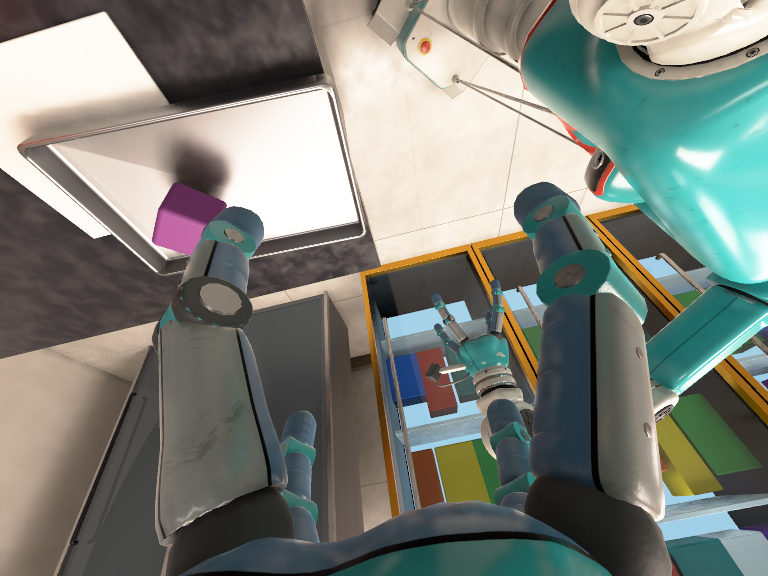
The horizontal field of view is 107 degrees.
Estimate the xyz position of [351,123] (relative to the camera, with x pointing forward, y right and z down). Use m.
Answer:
(1.354, -0.154, -0.779)

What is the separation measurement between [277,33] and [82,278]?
674 mm

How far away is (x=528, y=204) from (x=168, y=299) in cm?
87.9

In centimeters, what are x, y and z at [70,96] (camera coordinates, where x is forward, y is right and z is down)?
(39.4, -43.2, -26.4)

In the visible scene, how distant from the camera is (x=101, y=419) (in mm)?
2560

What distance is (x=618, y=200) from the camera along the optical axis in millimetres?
390

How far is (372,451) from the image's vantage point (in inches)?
106.23

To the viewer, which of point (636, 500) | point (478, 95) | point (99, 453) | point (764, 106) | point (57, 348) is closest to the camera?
point (636, 500)

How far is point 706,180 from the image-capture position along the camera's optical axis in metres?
0.23

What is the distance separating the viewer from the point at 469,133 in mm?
1474

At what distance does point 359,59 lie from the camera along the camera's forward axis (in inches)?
46.19

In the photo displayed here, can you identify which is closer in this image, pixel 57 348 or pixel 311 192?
pixel 311 192

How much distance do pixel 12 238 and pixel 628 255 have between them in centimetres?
255.7

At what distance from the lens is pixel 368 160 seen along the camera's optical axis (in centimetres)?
150.4

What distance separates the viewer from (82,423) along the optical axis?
2.41m

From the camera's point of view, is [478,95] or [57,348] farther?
[57,348]

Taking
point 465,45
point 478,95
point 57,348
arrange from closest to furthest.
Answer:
point 465,45 → point 478,95 → point 57,348

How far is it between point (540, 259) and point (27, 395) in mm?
3469

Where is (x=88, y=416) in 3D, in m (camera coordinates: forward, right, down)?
(2.468, -2.550, 1.109)

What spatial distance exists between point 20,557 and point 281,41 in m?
3.47

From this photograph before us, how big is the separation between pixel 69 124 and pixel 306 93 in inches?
13.67

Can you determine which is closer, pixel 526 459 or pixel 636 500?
pixel 636 500

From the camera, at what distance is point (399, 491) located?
1.36 m
